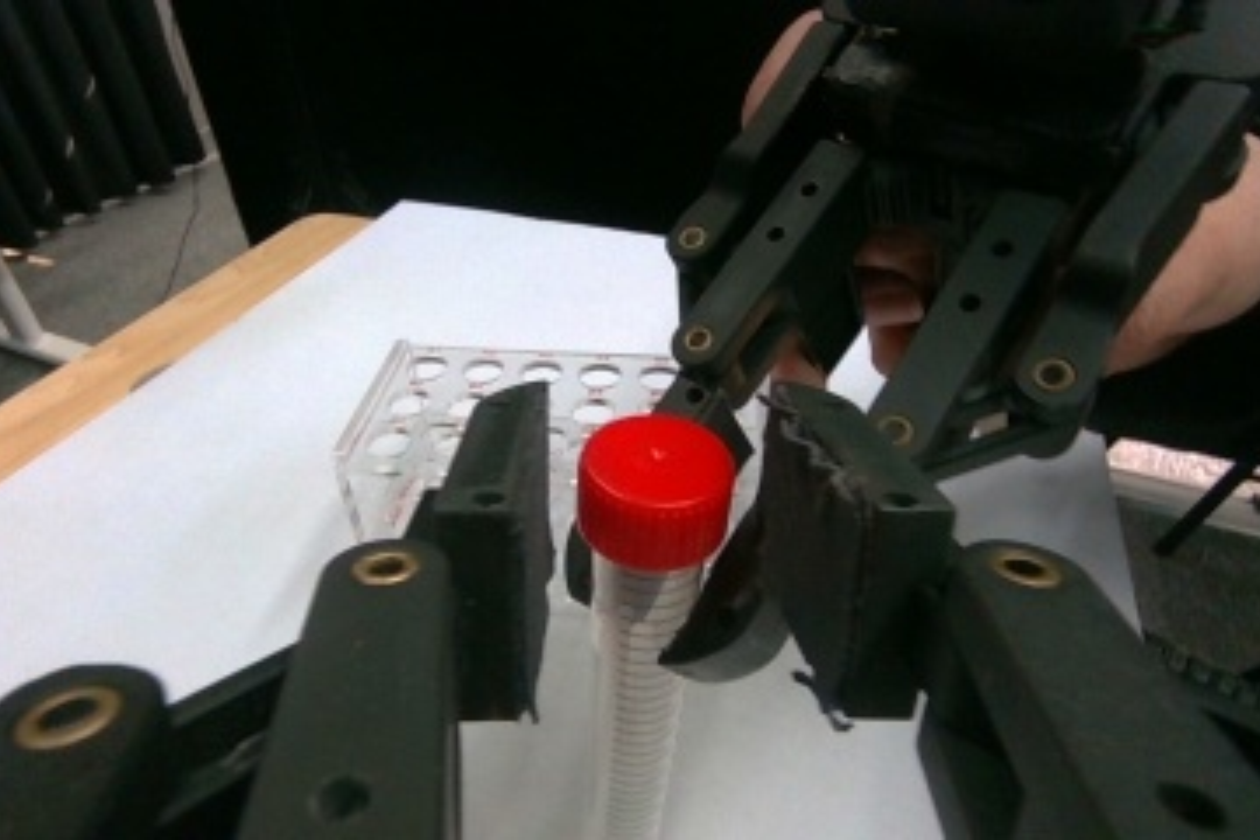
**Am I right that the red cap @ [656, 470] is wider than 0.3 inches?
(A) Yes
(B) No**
A

